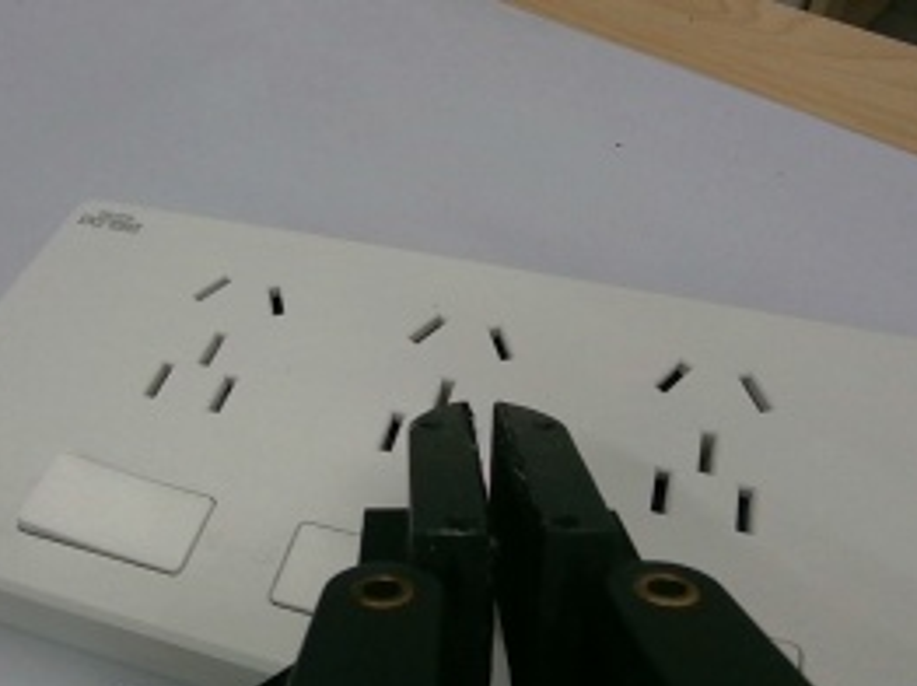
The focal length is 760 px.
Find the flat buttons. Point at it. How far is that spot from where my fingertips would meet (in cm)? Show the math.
Where the fingertips would meet: pixel (475, 464), depth ≈ 11.2 cm
Flat buttons: pixel (117, 516), depth ≈ 12.0 cm
Ahead = object depth − fingertip depth = 12.0 − 11.2 = 0.8 cm
Right of the fingertips ≈ -5.6 cm
Down from the fingertips ≈ 0.9 cm
Total distance = √(ahead² + right² + down²) = √(0.8² + (-5.6)² + 0.9²) = 5.7 cm
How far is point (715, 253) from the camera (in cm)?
18.3
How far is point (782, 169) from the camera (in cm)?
20.0
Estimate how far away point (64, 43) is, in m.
0.260
